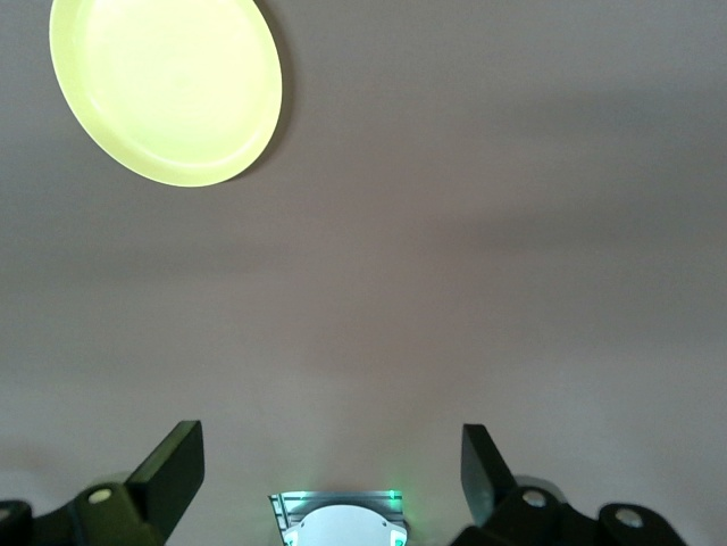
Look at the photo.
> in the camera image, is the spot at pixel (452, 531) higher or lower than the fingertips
lower
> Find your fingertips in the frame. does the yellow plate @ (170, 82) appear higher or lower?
higher
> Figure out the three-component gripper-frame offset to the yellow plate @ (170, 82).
left by 151 mm; up by 196 mm; forward by 228 mm
